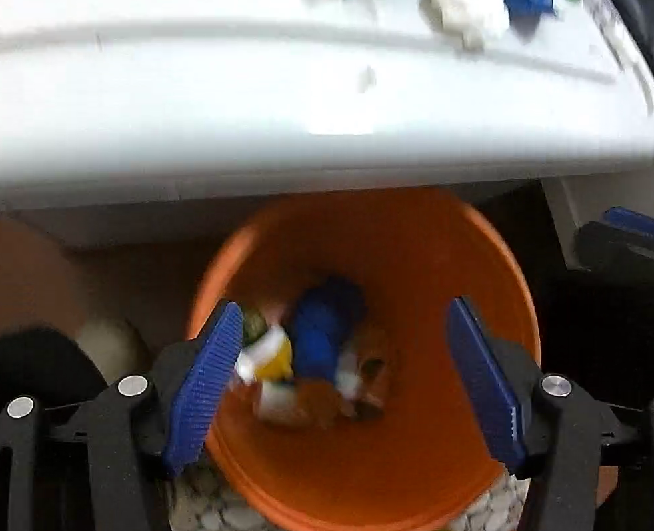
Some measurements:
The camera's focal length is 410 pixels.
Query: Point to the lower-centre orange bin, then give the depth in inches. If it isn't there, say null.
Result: (x=411, y=500), 10.2 inches
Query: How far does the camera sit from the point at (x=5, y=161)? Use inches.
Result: Approximately 4.7 inches.
